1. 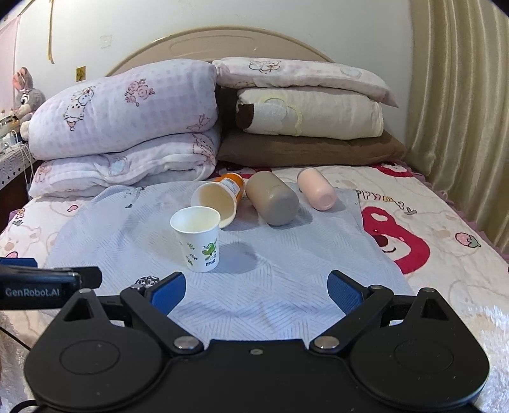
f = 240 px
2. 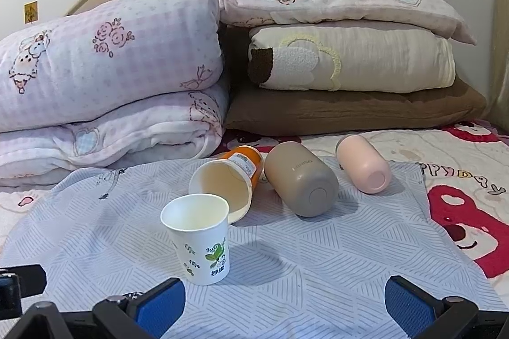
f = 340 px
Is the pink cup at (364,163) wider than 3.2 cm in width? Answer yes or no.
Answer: yes
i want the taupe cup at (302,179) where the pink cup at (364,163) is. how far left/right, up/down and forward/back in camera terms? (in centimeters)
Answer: right by 9.3; up by 2.8; forward by 5.9
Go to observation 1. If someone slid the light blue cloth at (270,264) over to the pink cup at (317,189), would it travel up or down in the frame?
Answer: up
